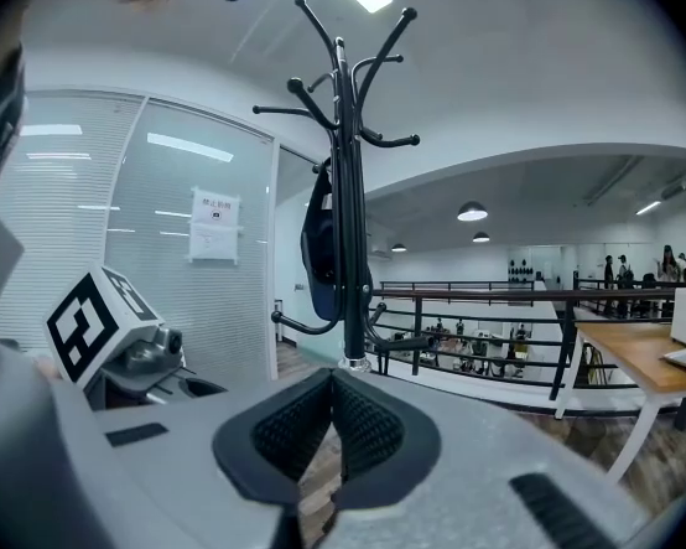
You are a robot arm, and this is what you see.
Input: Camera distance of the spot at (450,378)? Measure in cm.
Output: 159 centimeters
Input: Would the umbrella near (320,243) be farther from the viewpoint than the spot at (290,298)?
Output: no
Input: Looking at this photo, what's the depth of the pole near (351,215)? Measure in cm.
Output: 28 centimeters
Input: Camera distance of the spot at (443,122)? Measure in cm.
Output: 148 centimeters
Input: How far is the spot at (208,303) from me, looking through this camera? Measure in cm.
Output: 105 centimeters
Input: Tell me if the spot at (436,162) is nearer to the camera than 70 centimeters.
Output: no
